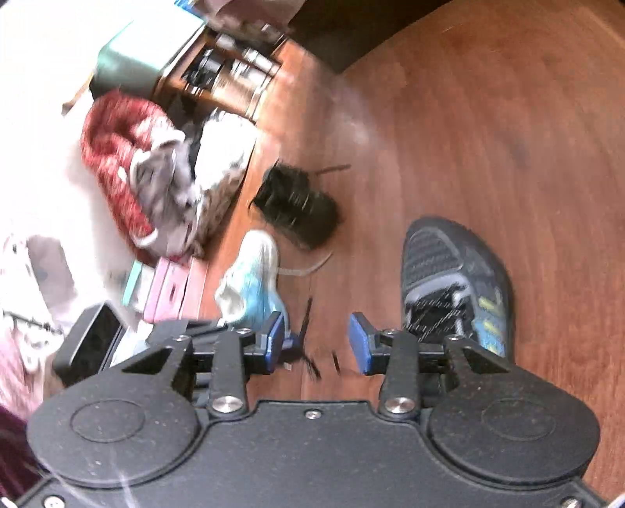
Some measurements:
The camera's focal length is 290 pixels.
Pixel <320, 396> and pixel <248, 8> differ in depth, and the closer of them is pixel <320, 396>.
From pixel <248, 8> to pixel <320, 396> it is 75.7 centimeters.
The range from the camera to pixel <301, 268> is 51.4 centimeters.
How much farther pixel <131, 48> is than pixel <382, 313> from the camera: 37.7 centimeters.
The distance of pixel <99, 99> from pixel <131, 48> is about 25.3 centimeters.
From the lens, pixel <99, 99> is about 81.9 centimeters away.
Pixel <122, 72> sits 78.2 centimeters from the camera.
